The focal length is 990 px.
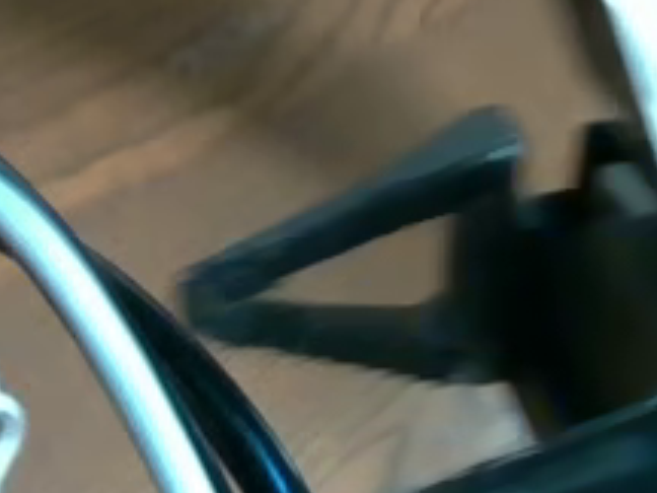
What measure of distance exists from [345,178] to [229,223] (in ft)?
0.282

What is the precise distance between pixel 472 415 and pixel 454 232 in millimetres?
369

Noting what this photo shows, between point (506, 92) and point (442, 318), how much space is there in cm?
45.1

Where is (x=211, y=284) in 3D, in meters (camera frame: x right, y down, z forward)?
(-0.024, 0.008, 0.205)

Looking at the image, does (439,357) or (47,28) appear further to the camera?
(47,28)

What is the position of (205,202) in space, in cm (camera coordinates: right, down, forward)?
(-5.9, -2.1, 47.5)

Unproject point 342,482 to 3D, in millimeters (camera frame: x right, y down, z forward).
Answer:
(7, 118, 489)

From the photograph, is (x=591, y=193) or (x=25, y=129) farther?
(x=25, y=129)

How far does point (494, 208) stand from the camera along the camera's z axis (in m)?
0.207

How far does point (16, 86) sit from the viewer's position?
1.398 ft

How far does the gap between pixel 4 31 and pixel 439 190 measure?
287 millimetres

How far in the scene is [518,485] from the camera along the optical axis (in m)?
0.141

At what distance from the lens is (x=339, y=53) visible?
559mm

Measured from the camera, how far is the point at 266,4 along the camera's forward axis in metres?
0.531

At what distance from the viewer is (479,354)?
0.224m

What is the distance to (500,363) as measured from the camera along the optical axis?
0.740 feet

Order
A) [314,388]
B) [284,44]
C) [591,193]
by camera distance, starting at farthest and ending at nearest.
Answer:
[284,44] → [314,388] → [591,193]

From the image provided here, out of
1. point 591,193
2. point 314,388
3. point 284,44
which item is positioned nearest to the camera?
point 591,193

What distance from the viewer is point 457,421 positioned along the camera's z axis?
55.4 centimetres

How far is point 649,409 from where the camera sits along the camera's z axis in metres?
0.148

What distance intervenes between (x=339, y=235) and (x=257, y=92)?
1.065ft

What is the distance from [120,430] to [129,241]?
84mm
